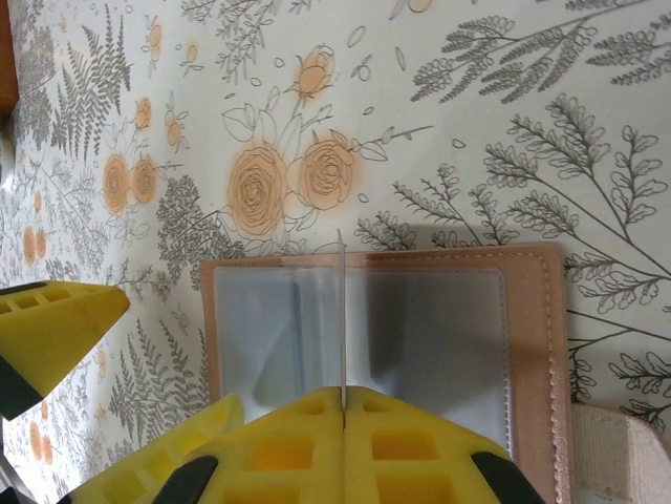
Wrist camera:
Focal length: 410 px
From the lens, the surface at (18, 211) is about 432 mm away.
The range from the camera to the surface at (374, 124) is 140 mm.
The surface at (571, 36) is at a depth of 101 mm.
The distance from the camera to the surface at (543, 375) is 108 mm.
Measured point to point, the surface at (571, 36) and the surface at (374, 124) are 61 mm apart.
The surface at (415, 144) has a depth from the camera of 130 mm.
The distance from the camera to the surface at (504, 300) is 114 mm.
